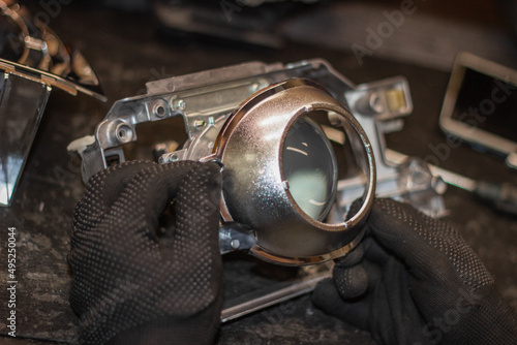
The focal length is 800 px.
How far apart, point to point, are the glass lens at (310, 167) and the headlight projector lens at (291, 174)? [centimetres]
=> 1.8 cm
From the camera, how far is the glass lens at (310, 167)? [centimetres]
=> 53.6 cm
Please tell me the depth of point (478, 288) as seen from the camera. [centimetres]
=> 55.6 cm
